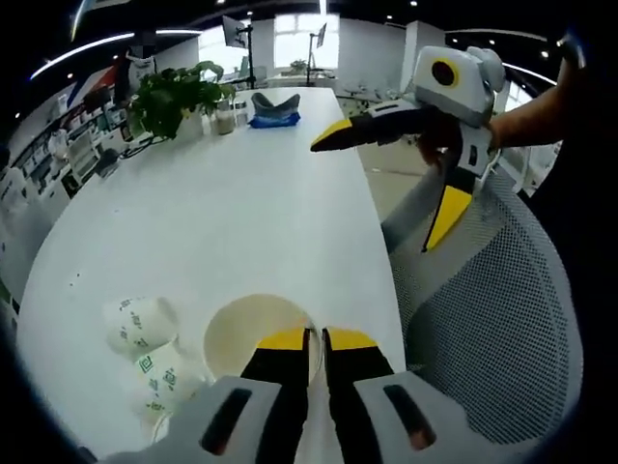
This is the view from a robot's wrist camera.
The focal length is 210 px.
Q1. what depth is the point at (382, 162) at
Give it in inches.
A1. around 85.9 in

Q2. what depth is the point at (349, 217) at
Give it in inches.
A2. around 12.9 in

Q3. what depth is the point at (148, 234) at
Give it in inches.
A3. around 11.3 in

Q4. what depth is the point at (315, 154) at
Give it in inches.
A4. around 18.9 in

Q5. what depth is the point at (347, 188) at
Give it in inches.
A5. around 15.0 in

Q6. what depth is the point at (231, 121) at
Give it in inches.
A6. around 23.6 in

